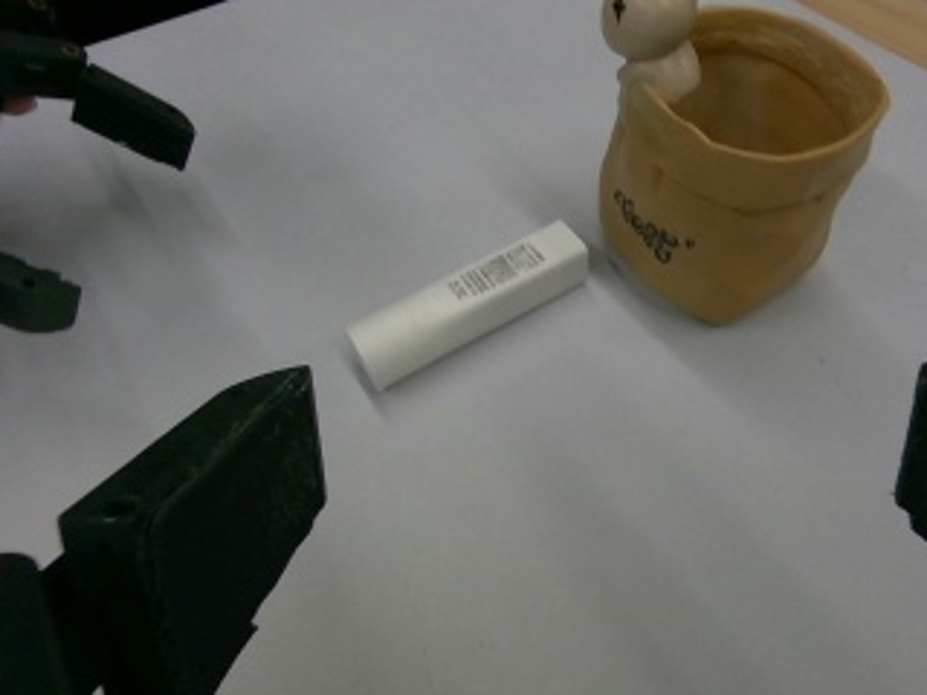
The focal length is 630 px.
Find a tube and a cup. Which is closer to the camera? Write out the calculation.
Tube: at (467, 302), depth ≈ 21.3 cm
Cup: at (737, 180), depth ≈ 17.5 cm
Comparison: 17.5 < 21.3
Closer: cup
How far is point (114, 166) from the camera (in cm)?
29.1
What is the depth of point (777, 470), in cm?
19.8
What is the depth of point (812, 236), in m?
0.20
